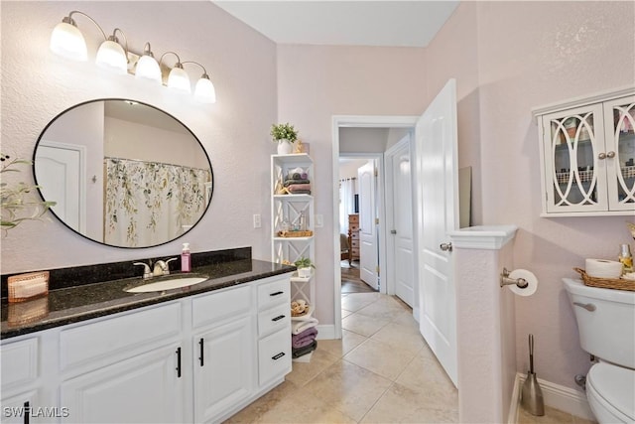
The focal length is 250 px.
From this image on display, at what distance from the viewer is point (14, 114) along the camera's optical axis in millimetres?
1173

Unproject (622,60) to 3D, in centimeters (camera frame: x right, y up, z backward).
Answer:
(155, 77, -126)

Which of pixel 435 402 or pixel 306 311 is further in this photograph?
pixel 306 311

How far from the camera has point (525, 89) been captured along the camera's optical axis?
5.14ft

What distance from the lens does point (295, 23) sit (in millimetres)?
2098

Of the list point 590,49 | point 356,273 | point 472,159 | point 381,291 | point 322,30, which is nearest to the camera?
point 590,49

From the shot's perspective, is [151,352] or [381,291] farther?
[381,291]

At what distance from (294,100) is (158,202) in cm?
148

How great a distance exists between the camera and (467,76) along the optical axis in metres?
1.89

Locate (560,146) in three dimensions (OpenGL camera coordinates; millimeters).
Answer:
(1331, 359, -1361)

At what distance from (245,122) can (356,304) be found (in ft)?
8.36

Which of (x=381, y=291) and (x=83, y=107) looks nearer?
(x=83, y=107)

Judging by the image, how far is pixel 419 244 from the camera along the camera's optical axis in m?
2.36

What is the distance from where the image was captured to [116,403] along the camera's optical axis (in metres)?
1.02

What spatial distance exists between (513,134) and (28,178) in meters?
2.73

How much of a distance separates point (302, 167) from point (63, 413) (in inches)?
77.2

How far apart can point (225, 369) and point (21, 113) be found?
1623mm

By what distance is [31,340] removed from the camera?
2.77 feet

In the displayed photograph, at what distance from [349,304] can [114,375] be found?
264cm

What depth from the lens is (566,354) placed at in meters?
1.46

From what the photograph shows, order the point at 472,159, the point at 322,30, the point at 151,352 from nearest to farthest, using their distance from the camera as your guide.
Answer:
1. the point at 151,352
2. the point at 472,159
3. the point at 322,30

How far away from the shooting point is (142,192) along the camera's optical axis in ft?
5.13

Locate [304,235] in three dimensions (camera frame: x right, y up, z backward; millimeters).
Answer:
(-114, -203, -2117)
